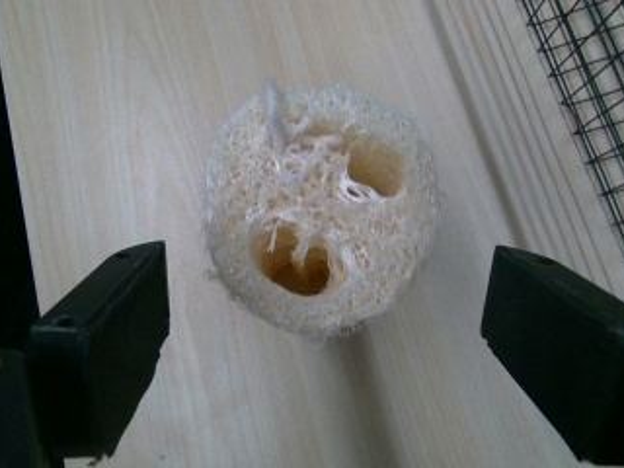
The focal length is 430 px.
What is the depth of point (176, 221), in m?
0.19
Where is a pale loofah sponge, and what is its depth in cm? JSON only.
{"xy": [320, 227], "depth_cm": 10.4}
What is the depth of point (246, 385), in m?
0.18
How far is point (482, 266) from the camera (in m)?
0.17
